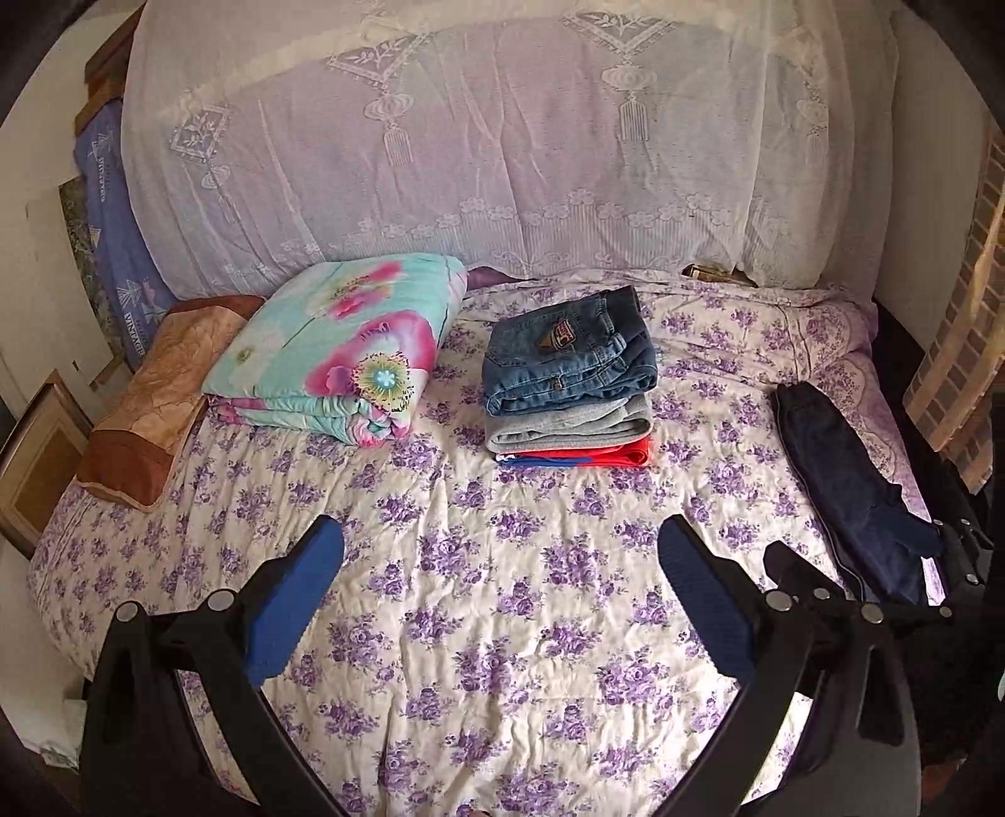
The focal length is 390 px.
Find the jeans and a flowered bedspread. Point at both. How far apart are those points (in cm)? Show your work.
Jeans: pixel (588, 350), depth ≈ 46.4 cm
Flowered bedspread: pixel (500, 650), depth ≈ 36.4 cm
Difference in the image plane ≈ 35.2 cm
Depth difference = 46.4 − 36.4 = 10.0 cm
Straight-line distance = √(difference in the image plane² + depth difference²) = √(35.2² + 10.0²) = 36.6 cm
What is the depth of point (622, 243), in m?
0.668
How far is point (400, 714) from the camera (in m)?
0.305
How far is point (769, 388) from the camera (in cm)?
61.0
